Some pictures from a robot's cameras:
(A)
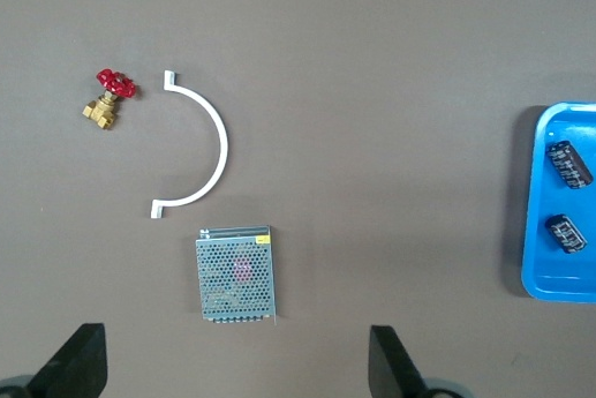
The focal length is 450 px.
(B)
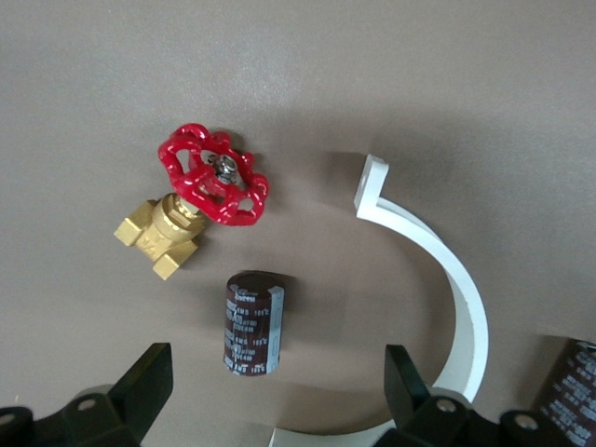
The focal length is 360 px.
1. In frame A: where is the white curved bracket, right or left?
left
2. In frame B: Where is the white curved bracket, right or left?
right
